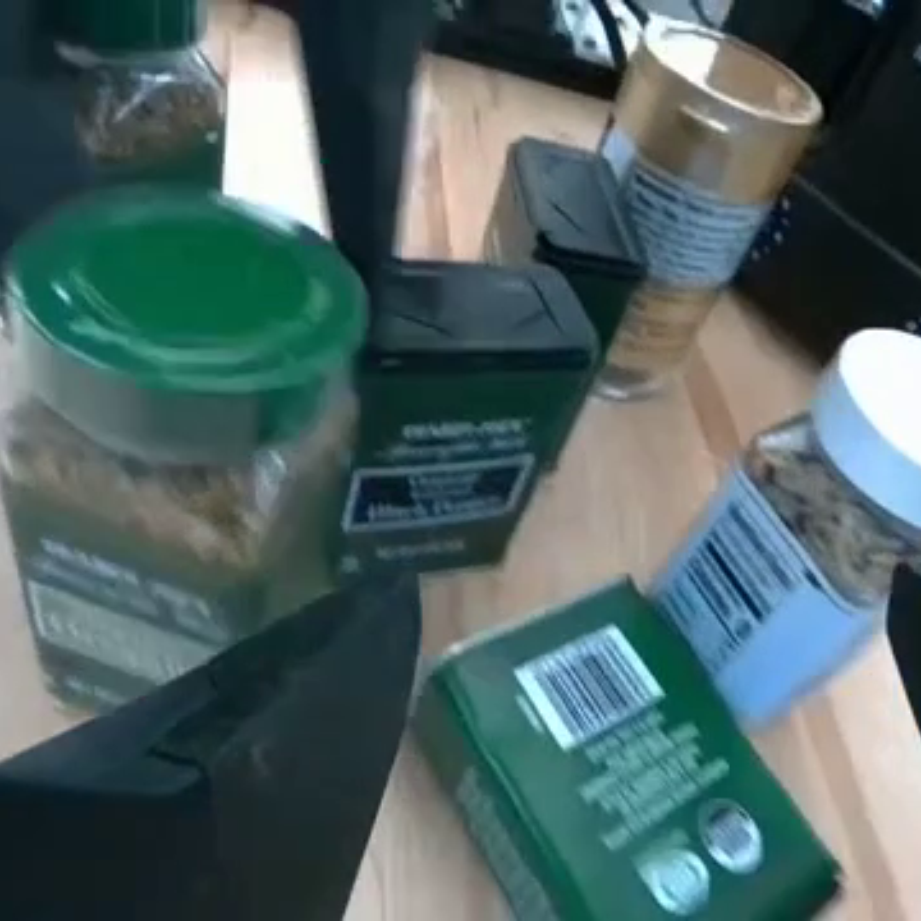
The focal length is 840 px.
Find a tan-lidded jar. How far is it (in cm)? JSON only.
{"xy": [702, 154], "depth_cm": 23.2}
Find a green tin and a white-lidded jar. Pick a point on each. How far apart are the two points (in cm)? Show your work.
Green tin: pixel (625, 745), depth ≈ 17.0 cm
White-lidded jar: pixel (881, 500), depth ≈ 15.1 cm
Offset across the image ≈ 6.9 cm
Depth offset = 17.0 − 15.1 = 1.9 cm
Straight-line distance = √(offset across the image² + depth offset²) = √(6.9² + 1.9²) = 7.2 cm
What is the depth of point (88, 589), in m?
0.131
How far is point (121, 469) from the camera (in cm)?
11.3
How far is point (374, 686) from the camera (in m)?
0.087
